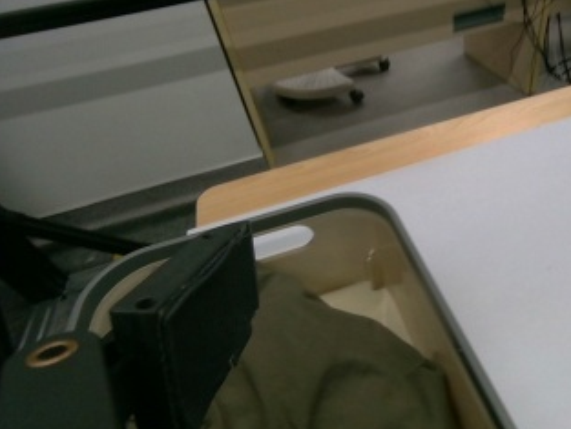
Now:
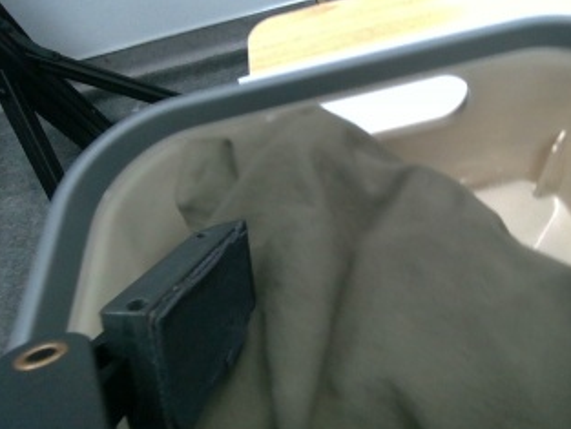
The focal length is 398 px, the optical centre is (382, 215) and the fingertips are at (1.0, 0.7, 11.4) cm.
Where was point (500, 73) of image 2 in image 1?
[327, 222]
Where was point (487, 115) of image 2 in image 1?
[327, 244]
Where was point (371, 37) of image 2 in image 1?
[283, 196]
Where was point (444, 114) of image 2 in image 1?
[302, 245]
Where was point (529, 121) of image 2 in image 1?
[353, 245]
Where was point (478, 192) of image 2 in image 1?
[333, 291]
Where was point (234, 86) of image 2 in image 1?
[186, 236]
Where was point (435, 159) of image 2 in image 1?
[303, 271]
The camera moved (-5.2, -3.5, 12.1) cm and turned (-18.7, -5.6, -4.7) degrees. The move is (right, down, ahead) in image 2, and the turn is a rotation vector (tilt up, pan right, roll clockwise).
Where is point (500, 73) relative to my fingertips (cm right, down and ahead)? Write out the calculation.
In image 1: (327, 222)
Lens distortion: small
With the camera's turn undone = (327, 222) rotated by (18.7, 5.6, 4.7) degrees = (370, 85)
Parallax in x = 370 − 500 = -130 px
Pixels from centre = 370 − 382 = -12 px
Depth = (focal length × move right − pixels from centre × move ahead) / parallax = (398 × (-5.2) − (-12) × 12.1) / (-130) = (-2069.6 − (-145.2)) / (-130) = -1924.4 / (-130) = 14.8 cm
Right of the camera = (x − centre x) × depth / focal length = (500 − 382) × 14.8 / 398 = 4.4 cm
Down from the camera = (y − centre y) × depth / focal length = (73 − 215) × 14.8 / 398 = -5.3 cm
From the fingertips = (right, down, depth) − fingertips = (4.4, -5.3, 14.8) − (1.0, 0.7, 11.4) = (3.4, -6.0, 3.4) cm
Between the fingers? no
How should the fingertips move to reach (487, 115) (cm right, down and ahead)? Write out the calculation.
In image 1: (327, 244)
Lens distortion: small
With the camera's turn undone = (327, 244) rotated by (18.7, 5.6, 4.7) degrees = (369, 109)
Parallax in x = 369 − 487 = -118 px
Pixels from centre = 369 − 382 = -13 px
Depth = (focal length × move right − pixels from centre × move ahead) / parallax = (398 × (-5.2) − (-13) × 12.1) / (-118) = (-2069.6 − (-157.3)) / (-118) = -1912.3 / (-118) = 16.2 cm
Right of the camera = (x − centre x) × depth / focal length = (487 − 382) × 16.2 / 398 = 4.3 cm
Down from the camera = (y − centre y) × depth / focal length = (115 − 215) × 16.2 / 398 = -4.1 cm
From the fingertips = (right, down, depth) − fingertips = (4.3, -4.1, 16.2) − (1.0, 0.7, 11.4) = (3.3, -4.8, 4.8) cm
Between the fingers? no
